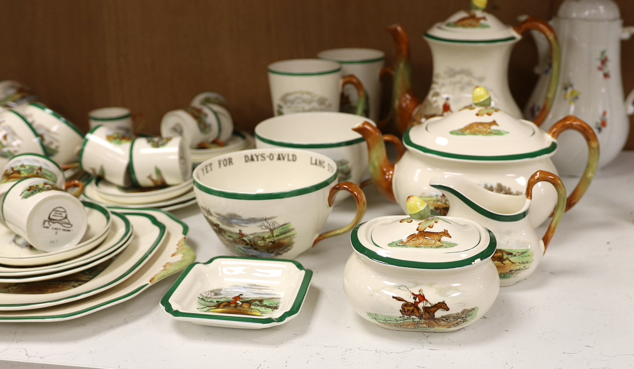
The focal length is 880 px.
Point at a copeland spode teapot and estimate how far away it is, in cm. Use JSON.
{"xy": [476, 155], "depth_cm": 78.7}
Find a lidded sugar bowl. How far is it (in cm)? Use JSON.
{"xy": [421, 271], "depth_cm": 68.3}
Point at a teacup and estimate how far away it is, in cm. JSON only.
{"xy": [271, 200], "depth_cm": 78.2}
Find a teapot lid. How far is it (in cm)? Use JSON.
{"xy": [480, 134], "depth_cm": 80.3}
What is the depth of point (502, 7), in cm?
104.6
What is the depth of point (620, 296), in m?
0.764
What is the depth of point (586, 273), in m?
0.801
